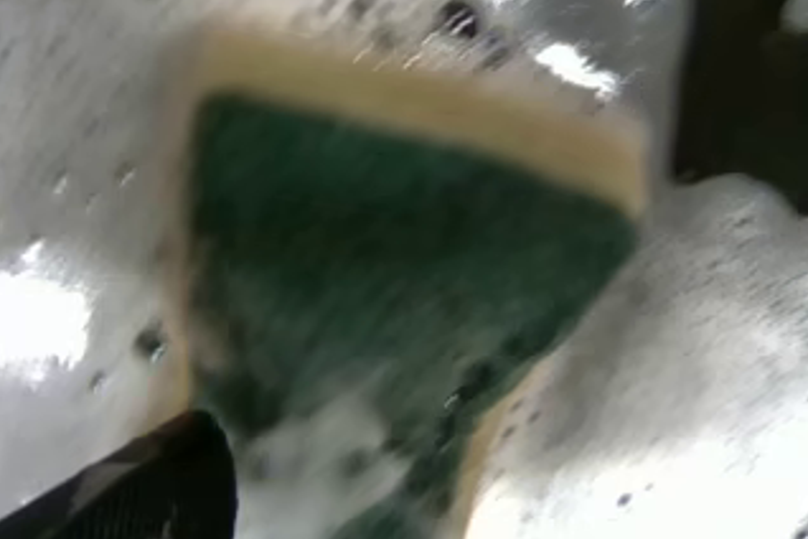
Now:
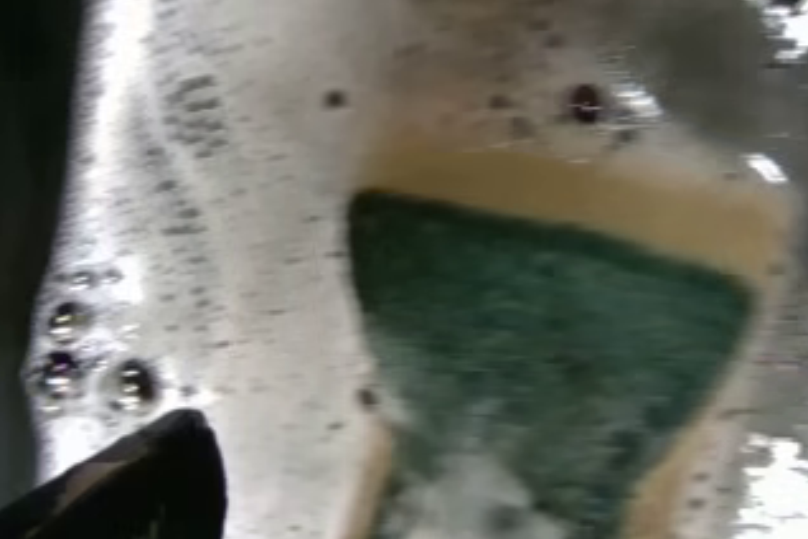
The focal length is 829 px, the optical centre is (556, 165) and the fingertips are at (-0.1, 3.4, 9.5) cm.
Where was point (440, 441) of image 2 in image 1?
[287, 383]
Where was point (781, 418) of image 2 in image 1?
[596, 340]
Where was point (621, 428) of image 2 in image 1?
[481, 358]
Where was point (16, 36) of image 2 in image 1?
out of view
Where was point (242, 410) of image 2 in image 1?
out of view
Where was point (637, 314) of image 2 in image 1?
[522, 243]
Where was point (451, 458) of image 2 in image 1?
[299, 402]
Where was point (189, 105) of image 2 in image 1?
out of view
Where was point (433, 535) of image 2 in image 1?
[264, 490]
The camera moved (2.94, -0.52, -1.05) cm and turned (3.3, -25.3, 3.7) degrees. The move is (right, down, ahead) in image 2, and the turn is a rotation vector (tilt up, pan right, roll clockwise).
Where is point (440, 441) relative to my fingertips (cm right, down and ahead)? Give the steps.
Same point in image 1: (287, 383)
Lens distortion: small
Corrected for the turn = (287, 383) rotated by (-3.3, 25.3, -3.7) degrees = (677, 431)
Disparity in x = 677 - 440 = 237 px
Pixels from centre = 677 - 556 = 121 px
Depth = (focal length × move right - pixels from centre × move ahead) / disparity = (829 × 2.94 - 121 × (-1.05)) / 237 = (2437.26 - (-127.05)) / 237 = 2564.31 / 237 = 10.8 cm
Right of the camera = (x - centre x) × depth / focal length = (440 - 556) × 10.8 / 829 = -1.5 cm
Down from the camera = (y - centre y) × depth / focal length = (441 - 165) × 10.8 / 829 = 3.6 cm
From the fingertips = (right, down, depth) - fingertips = (-1.5, 3.6, 10.8) - (-0.1, 3.4, 9.5) = (-1.4, 0.2, 1.3) cm
Would closing now pinch that exact spot? maybe
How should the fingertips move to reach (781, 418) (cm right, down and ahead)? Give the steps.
Same point in image 1: (596, 340)
Lens distortion: small
Corrected for the turn = (596, 340) rotated by (-3.3, 25.3, -3.7) degrees = (1017, 402)
Disparity in x = 1017 - 781 = 236 px
Pixels from centre = 1017 - 556 = 461 px
Depth = (focal length × move right - pixels from centre × move ahead) / disparity = (829 × 2.94 - 461 × (-1.05)) / 236 = (2437.26 - (-484.05)) / 236 = 2921.31 / 236 = 12.4 cm
Right of the camera = (x - centre x) × depth / focal length = (781 - 556) × 12.4 / 829 = 3.4 cm
Down from the camera = (y - centre y) × depth / focal length = (418 - 165) × 12.4 / 829 = 3.8 cm
From the fingertips = (right, down, depth) - fingertips = (3.4, 3.8, 12.4) - (-0.1, 3.4, 9.5) = (3.5, 0.4, 2.9) cm
Would closing now pinch that exact spot? no
